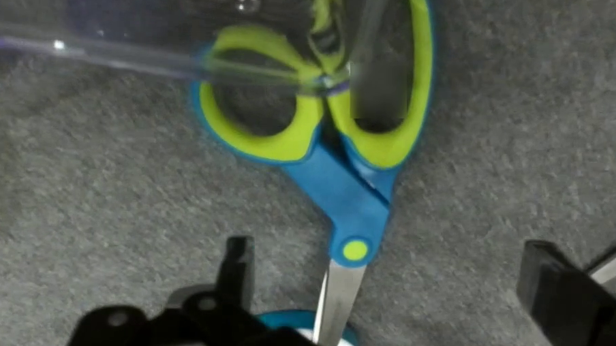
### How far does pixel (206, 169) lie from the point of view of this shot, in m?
0.205

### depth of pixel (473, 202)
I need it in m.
0.220

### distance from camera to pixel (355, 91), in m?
0.186

